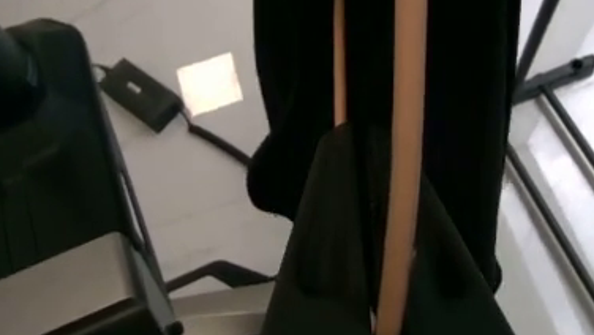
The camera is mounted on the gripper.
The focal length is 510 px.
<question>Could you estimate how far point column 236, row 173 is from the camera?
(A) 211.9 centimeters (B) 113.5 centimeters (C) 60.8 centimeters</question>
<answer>B</answer>
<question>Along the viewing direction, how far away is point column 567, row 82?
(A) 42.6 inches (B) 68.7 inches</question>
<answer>A</answer>
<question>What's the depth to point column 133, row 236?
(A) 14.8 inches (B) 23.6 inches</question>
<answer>A</answer>
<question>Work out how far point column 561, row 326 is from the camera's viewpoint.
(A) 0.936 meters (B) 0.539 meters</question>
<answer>A</answer>
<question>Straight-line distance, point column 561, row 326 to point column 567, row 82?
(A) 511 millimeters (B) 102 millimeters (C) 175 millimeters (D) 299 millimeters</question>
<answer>A</answer>
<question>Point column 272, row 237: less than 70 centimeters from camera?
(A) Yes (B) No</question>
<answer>B</answer>
